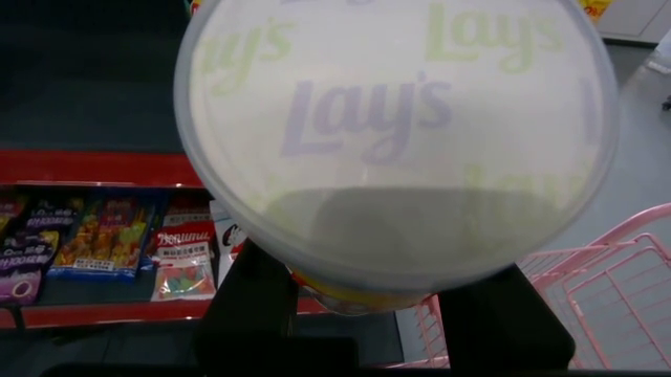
How much distance separates the camera from pixel (171, 264)?
0.735 m.
How much further from the camera does pixel (156, 339) appear to be than pixel (95, 87)?
0.552 m.
Between pixel (125, 313) and pixel (653, 155), which is further from where the shot was taken?
Pixel (653, 155).
pixel (104, 292) vs pixel (390, 320), which is further away
Pixel (390, 320).
Straight-line distance, pixel (171, 264) to pixel (390, 320)?
0.782 m.
